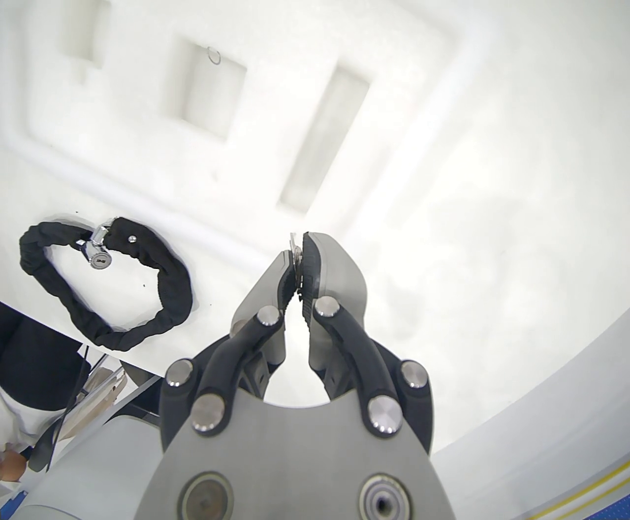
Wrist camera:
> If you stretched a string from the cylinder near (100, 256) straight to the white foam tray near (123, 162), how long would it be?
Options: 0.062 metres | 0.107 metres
0.107 metres
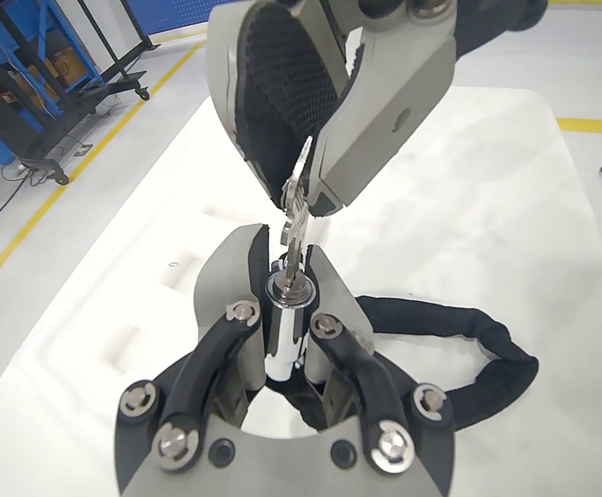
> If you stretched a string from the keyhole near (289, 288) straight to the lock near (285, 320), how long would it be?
0.011 metres
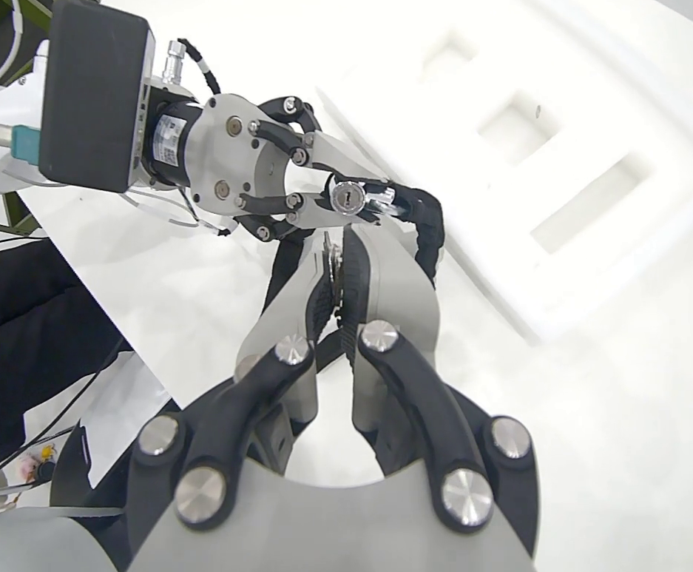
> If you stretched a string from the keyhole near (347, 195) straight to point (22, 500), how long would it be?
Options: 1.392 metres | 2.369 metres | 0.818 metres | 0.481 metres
1.392 metres
